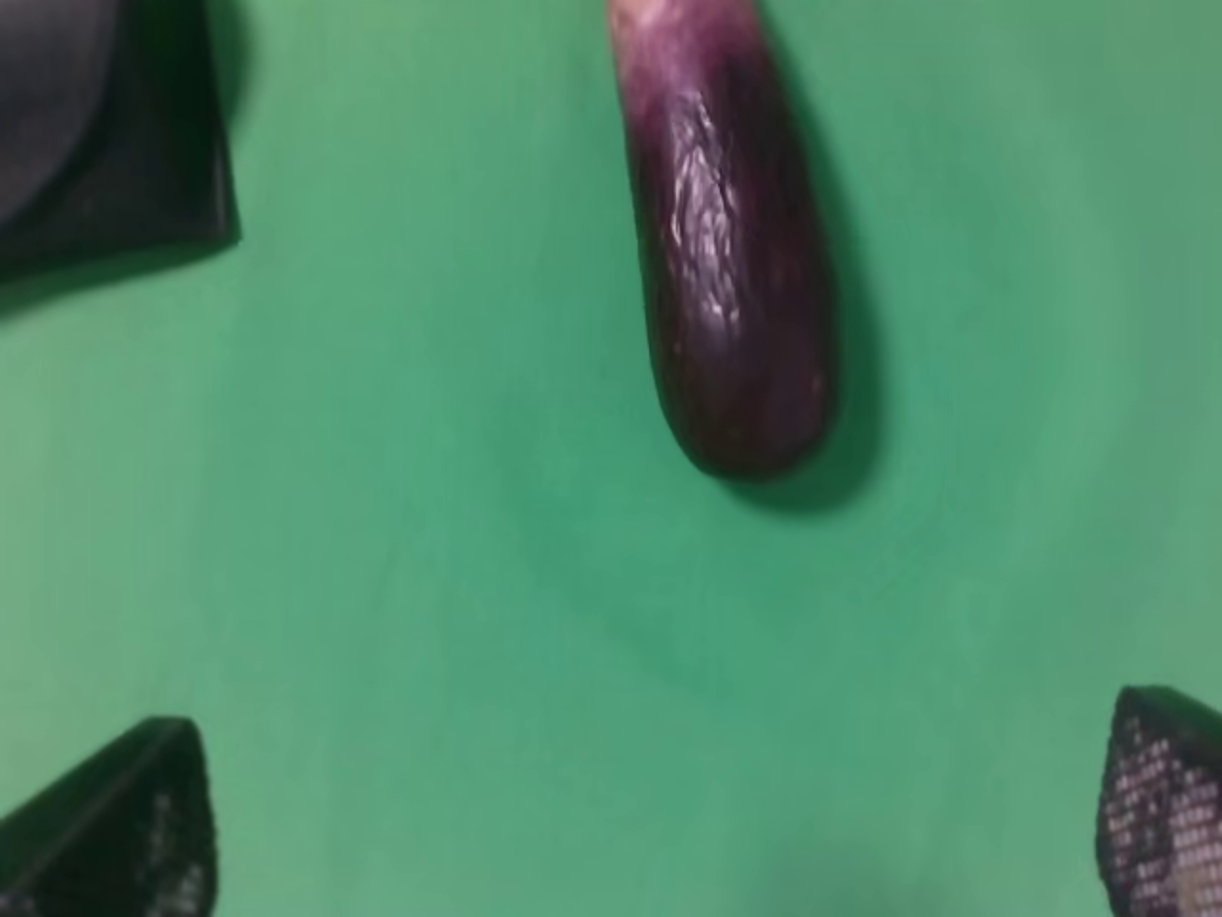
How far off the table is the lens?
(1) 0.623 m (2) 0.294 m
(2) 0.294 m
